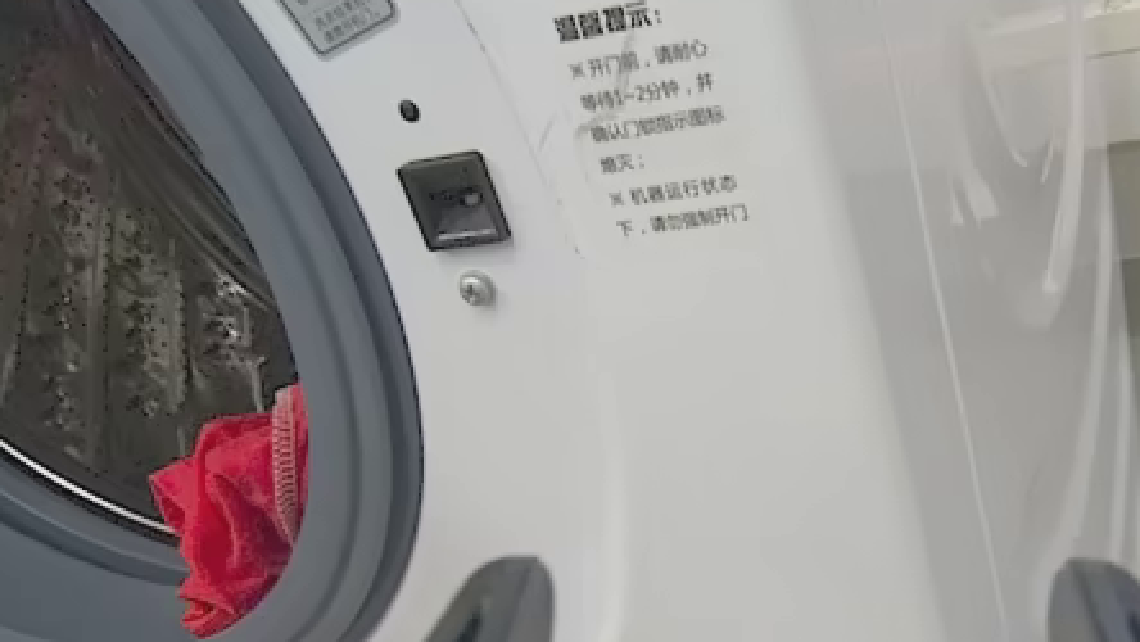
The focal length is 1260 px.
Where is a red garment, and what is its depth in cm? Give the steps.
Pixel: (229, 491)
Edge pixels: (220, 417), (265, 594)
Size in the image = sqrt((265 - 220)**2 + (594 - 417)**2) = 183 px
True size ~ 5.7 cm
Depth = focal length * true size / size in the image = 1260 * 5.7 / 183 = 39.2 cm
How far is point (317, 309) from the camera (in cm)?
30.2
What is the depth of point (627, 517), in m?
0.291
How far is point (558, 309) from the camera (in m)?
0.283
